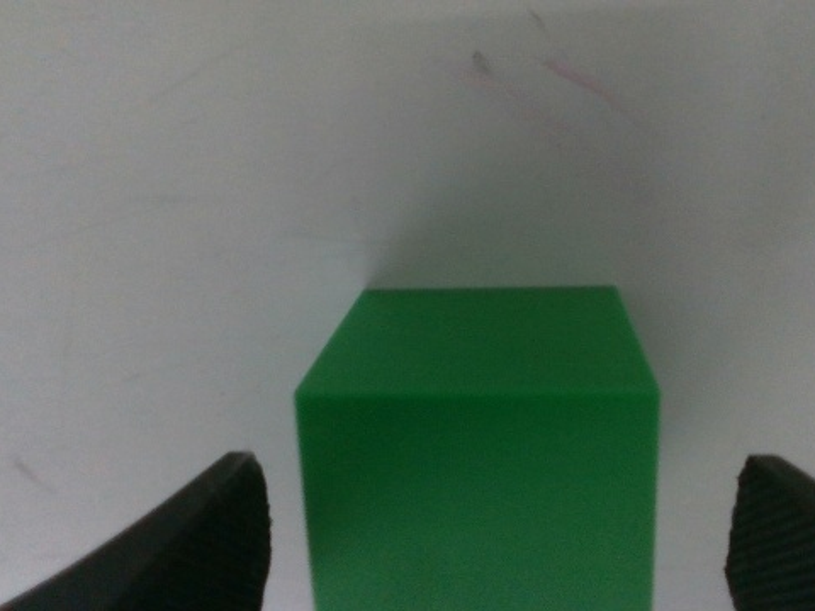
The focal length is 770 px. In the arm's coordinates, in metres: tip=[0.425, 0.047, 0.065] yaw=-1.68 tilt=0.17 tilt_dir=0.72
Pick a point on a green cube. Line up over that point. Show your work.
Green cube: at (477, 445)
Where the gripper would land: (501, 508)
Gap right in the image ~ -0.004 m
Gap up in the image ~ 0.011 m
Image right, in the arm's axes = (cos(yaw), sin(yaw)) = (cos(-1.68), sin(-1.68)) = (-0.109, -0.994)
Image up, in the arm's axes = (-sin(yaw), cos(yaw)) = (0.994, -0.109)
Move = gap right * image right + gap up * image up = -0.004 * (-0.109, -0.994) + 0.011 * (0.994, -0.109) = (0.011, 0.003) m
Goal = tip + move = (0.425, 0.047) + (0.011, 0.003) = (0.436, 0.050) m
Distance to move = sqrt(0.011**2 + 0.003**2) = 0.011 m
Lined up already (within 0.02 m)? 0.011 < 0.02, so yes
